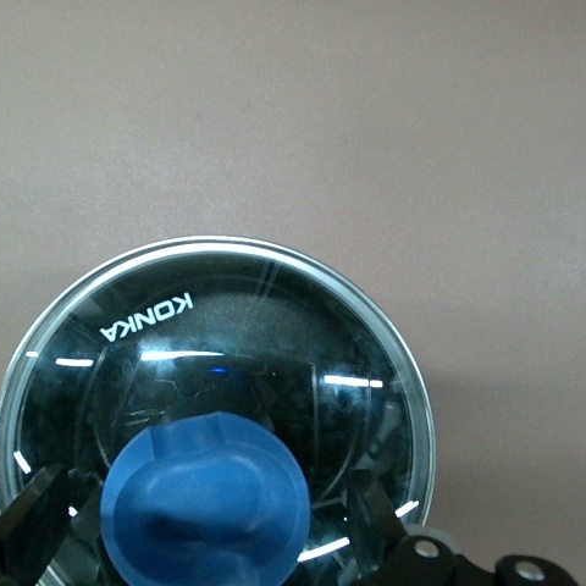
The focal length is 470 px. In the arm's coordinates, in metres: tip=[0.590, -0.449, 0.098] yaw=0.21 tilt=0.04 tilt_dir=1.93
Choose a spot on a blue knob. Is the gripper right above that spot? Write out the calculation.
Blue knob: at (209, 501)
Where the gripper would land: (209, 477)
Error right in the image: about 0.003 m
Error up in the image: about 0.008 m, ignoring height (the point only appears below the landing spot because of the viewpoint)
Image right, in the arm's axes = (cos(yaw), sin(yaw)) = (cos(0.21), sin(0.21)) = (0.978, 0.208)
Image up, in the arm's axes = (-sin(yaw), cos(yaw)) = (-0.208, 0.978)
Move = error right * image right + error up * image up = 0.003 * (0.978, 0.208) + 0.008 * (-0.208, 0.978) = (0.001, 0.008) m
Target = tip + move = (0.590, -0.449) + (0.001, 0.008) = (0.591, -0.441) m
Length of the move = sqrt(0.001^2 + 0.008^2) = 0.008 m
Lined up (within 0.02 m)? 0.008 < 0.02, so yes
